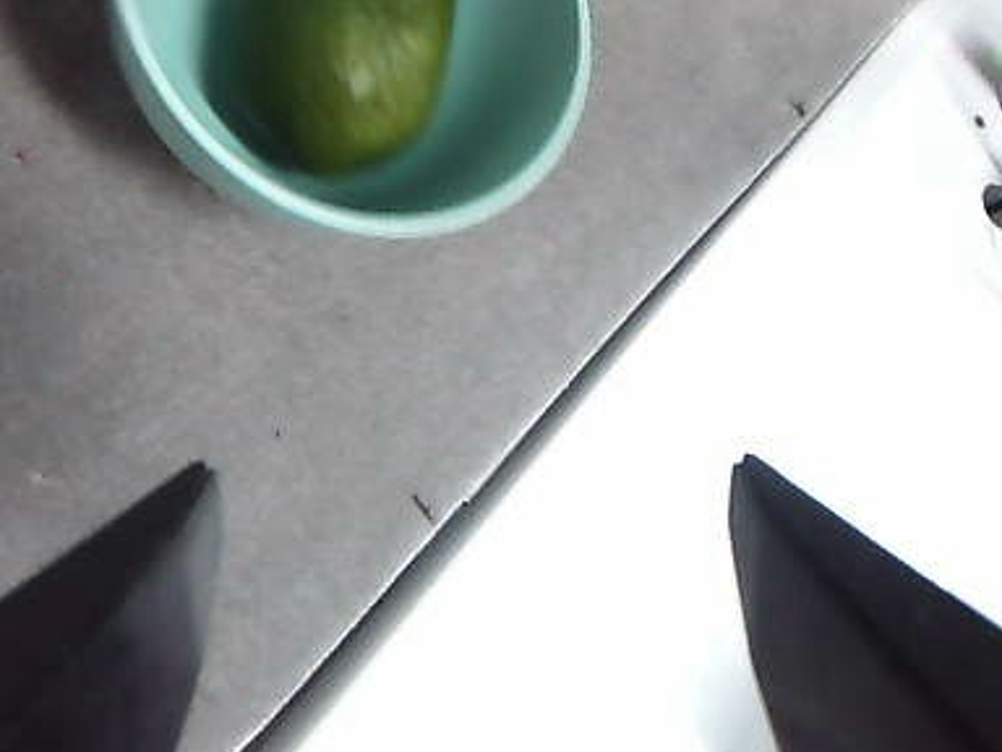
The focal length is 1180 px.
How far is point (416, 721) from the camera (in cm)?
30.6
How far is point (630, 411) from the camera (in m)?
0.368
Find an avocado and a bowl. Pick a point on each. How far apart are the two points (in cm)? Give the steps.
Avocado: at (348, 16), depth: about 29.5 cm
Bowl: at (510, 144), depth: about 31.9 cm
Difference in the image plane: about 5.1 cm
Depth difference = 31.9 - 29.5 = 2.4 cm
Straight-line distance = sqrt(difference in the image plane^2 + depth difference^2) = sqrt(5.1^2 + 2.4^2) = 5.6 cm
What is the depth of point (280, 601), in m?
0.298
